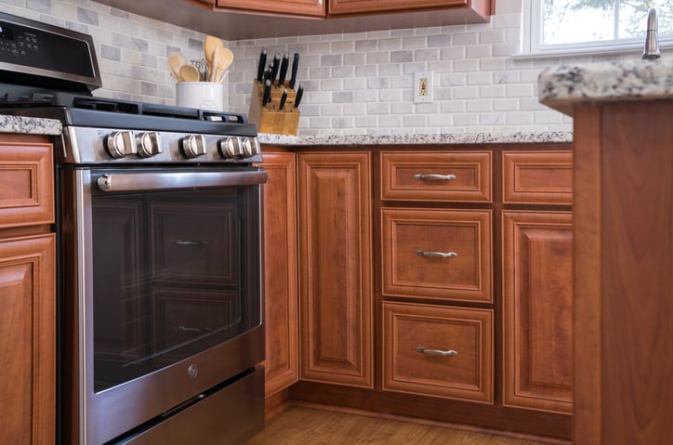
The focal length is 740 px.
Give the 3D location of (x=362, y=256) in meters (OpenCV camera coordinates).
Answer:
(0.08, 0.11, 2.40)

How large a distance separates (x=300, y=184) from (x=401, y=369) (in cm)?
68

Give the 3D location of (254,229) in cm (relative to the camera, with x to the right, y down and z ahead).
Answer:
(-23, 2, 211)

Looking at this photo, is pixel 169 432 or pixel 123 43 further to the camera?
pixel 123 43

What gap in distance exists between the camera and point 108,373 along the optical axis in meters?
1.55

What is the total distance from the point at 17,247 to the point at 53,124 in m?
0.24

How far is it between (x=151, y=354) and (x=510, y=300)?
42.2 inches

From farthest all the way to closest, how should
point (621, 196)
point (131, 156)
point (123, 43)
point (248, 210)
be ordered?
point (123, 43) > point (248, 210) > point (131, 156) > point (621, 196)

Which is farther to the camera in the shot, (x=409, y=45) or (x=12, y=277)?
(x=409, y=45)

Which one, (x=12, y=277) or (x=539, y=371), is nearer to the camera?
(x=12, y=277)

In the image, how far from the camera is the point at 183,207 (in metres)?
1.79

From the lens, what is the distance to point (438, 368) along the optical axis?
7.60ft

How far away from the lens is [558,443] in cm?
225

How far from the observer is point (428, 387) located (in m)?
2.33

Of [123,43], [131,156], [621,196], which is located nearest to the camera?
[621,196]

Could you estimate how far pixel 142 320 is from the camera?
65.9 inches

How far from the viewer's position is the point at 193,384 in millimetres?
1839

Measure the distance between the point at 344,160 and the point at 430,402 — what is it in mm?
827

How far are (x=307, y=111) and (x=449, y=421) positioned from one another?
1.38m

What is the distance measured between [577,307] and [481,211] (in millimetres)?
1501

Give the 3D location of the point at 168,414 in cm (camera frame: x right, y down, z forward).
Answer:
(-40, 46, 176)

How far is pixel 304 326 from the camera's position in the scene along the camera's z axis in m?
2.47

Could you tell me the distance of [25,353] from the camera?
4.49 ft
